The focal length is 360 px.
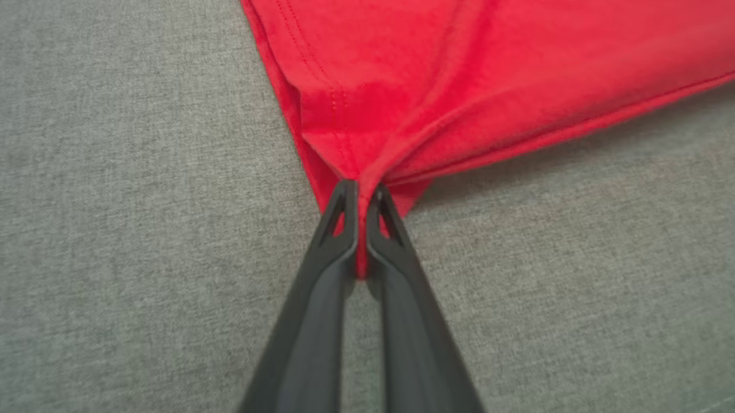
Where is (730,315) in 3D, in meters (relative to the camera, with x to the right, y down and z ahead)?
(0.136, 0.041, 0.137)

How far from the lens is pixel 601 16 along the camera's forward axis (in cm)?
18.1

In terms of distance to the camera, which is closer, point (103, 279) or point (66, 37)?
point (103, 279)

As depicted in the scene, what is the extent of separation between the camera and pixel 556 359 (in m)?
0.124

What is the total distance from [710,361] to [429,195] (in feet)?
0.379

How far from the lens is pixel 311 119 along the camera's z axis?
137 millimetres

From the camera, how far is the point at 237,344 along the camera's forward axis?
111mm

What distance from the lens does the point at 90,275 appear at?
0.364 feet

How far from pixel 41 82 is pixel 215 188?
0.096 m

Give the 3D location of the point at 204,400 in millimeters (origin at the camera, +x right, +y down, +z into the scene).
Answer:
(-48, 57, 106)

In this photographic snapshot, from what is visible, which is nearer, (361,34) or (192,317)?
(192,317)

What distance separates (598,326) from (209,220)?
0.139 metres

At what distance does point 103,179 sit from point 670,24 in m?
0.277

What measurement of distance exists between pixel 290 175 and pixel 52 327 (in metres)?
0.088

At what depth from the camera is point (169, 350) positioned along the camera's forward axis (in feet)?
0.354

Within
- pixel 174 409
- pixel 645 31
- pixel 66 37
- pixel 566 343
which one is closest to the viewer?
pixel 174 409

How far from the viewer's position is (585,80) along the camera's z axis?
0.495 feet

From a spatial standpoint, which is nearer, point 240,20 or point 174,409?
point 174,409

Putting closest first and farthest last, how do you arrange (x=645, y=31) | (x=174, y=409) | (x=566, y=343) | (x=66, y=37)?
1. (x=174, y=409)
2. (x=566, y=343)
3. (x=66, y=37)
4. (x=645, y=31)

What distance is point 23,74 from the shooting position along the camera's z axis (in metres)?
0.137

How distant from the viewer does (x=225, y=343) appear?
111 mm

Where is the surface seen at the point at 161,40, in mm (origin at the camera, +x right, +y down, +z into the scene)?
(-93, -75, 149)

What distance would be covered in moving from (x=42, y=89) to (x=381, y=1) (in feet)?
0.519
